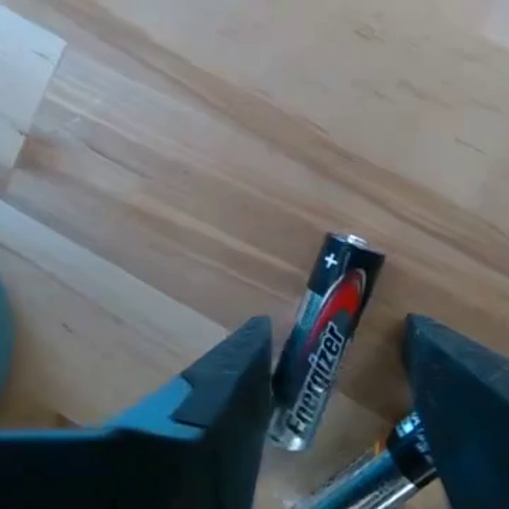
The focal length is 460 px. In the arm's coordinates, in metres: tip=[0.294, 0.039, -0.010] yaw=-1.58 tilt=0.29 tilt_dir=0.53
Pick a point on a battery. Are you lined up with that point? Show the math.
Battery: at (320, 344)
Spot straight below the gripper: (346, 332)
Error right in the picture ~ -0.005 m
Error up in the picture ~ 0.000 m
Picture right, in the arm's axes = (cos(yaw), sin(yaw)) = (cos(-1.58), sin(-1.58)) = (-0.009, -1.000)
Picture up, in the arm's axes = (-sin(yaw), cos(yaw)) = (1.000, -0.009)
Move = error right * picture right + error up * picture up = -0.005 * (-0.009, -1.000) + 0.000 * (1.000, -0.009) = (0.000, 0.005) m
New position = tip + move = (0.294, 0.039) + (0.000, 0.005) = (0.294, 0.044) m
Distance to move = sqrt(0.000**2 + 0.005**2) = 0.005 m
Lined up (within 0.02 m)? 0.005 < 0.02, so yes
